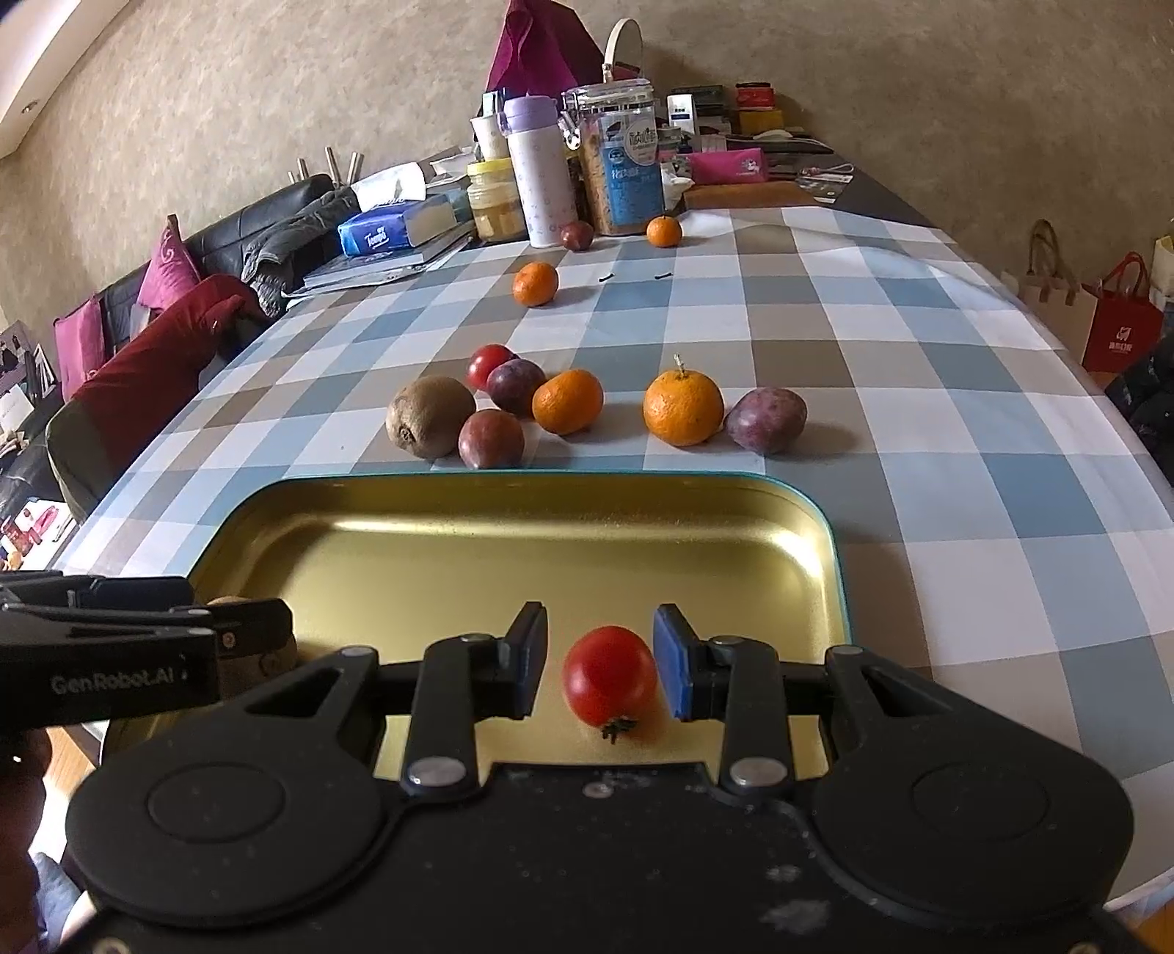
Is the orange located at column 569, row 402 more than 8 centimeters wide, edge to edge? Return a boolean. False
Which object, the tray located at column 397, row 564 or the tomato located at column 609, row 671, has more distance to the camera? The tray.
